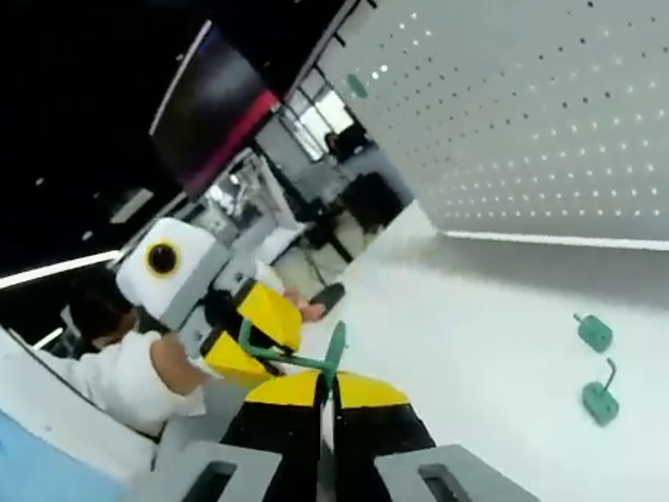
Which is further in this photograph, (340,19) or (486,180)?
(340,19)

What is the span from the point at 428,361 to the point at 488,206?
0.23 meters

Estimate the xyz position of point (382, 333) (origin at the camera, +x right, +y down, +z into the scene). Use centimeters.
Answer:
(7.3, 12.8, 45.0)

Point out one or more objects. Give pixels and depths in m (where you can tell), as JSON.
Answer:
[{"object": "mounting plate", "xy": [579, 92]}, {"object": "white table", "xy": [479, 335], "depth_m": 0.320}, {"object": "green hook", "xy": [325, 365]}]

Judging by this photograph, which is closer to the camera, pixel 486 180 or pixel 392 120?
pixel 486 180

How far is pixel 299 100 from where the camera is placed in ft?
16.24

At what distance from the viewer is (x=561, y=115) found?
0.21m

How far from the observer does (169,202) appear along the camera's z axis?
536.3cm

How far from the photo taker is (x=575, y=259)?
0.928ft

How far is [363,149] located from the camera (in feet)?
8.95

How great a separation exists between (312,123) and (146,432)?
532.3cm

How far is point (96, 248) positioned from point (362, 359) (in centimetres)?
609.5

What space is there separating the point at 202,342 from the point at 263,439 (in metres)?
0.12

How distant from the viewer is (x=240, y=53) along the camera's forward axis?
63.4cm

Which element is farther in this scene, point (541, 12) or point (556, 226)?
point (556, 226)

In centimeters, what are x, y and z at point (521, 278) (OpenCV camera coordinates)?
(23.9, 3.8, 33.6)

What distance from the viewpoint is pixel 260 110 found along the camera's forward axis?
717mm

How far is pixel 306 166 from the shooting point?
5.26 metres
